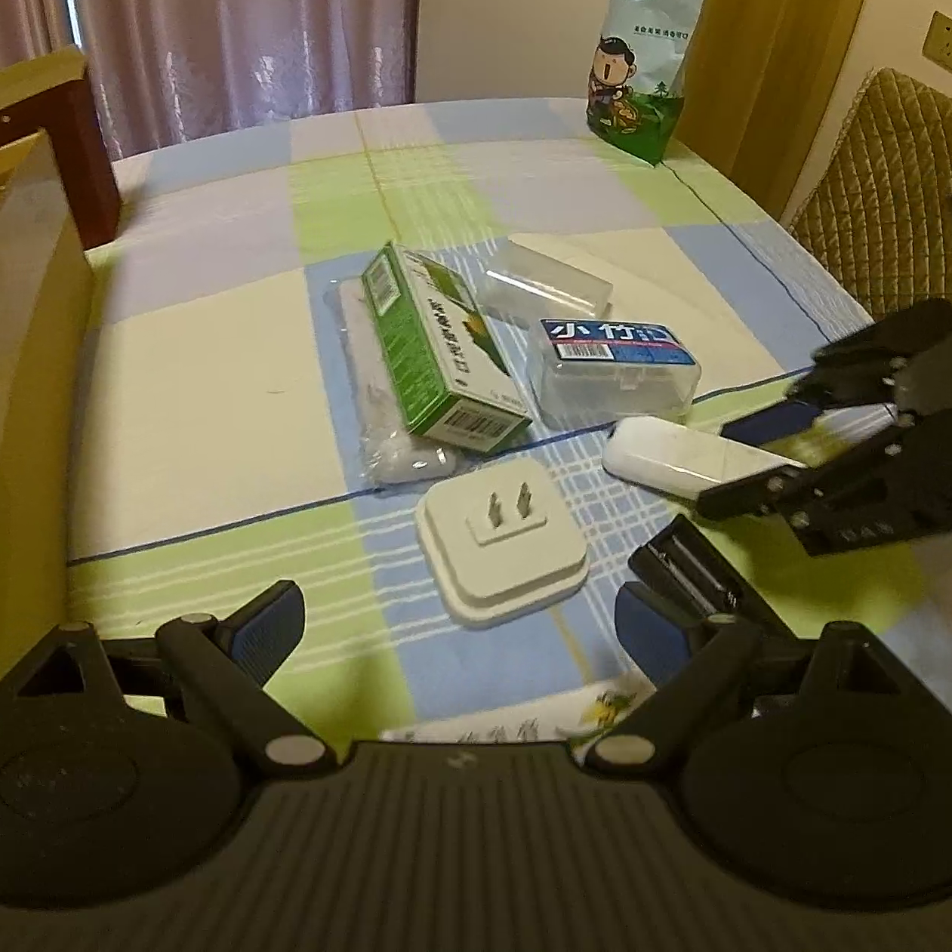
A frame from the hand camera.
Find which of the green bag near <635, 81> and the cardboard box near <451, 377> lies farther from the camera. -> The green bag.
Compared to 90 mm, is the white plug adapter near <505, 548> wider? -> No.
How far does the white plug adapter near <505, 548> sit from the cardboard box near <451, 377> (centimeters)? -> 7.4 cm.
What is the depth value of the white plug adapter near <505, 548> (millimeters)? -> 219 mm.
